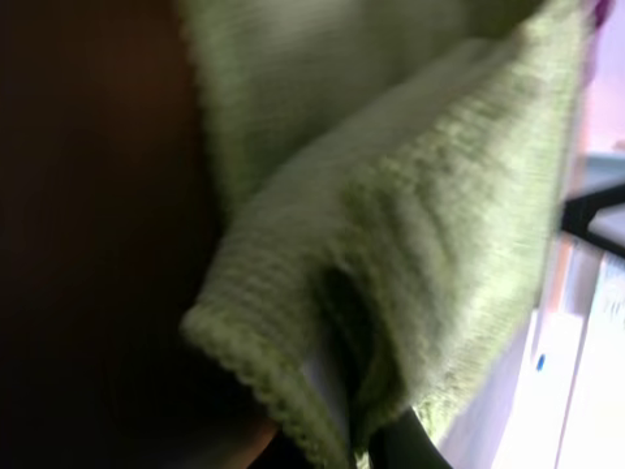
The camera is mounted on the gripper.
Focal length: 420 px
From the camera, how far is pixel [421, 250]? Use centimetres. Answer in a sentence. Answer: Relative to the camera, pixel [421, 250] sits at a depth of 8.6 centimetres.
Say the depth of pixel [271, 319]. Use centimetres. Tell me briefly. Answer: Pixel [271, 319] appears at a camera distance of 7.4 centimetres.
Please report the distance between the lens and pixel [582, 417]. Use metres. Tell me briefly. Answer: Pixel [582, 417] sits 3.558 metres from the camera.
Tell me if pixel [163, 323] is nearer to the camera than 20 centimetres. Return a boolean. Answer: True
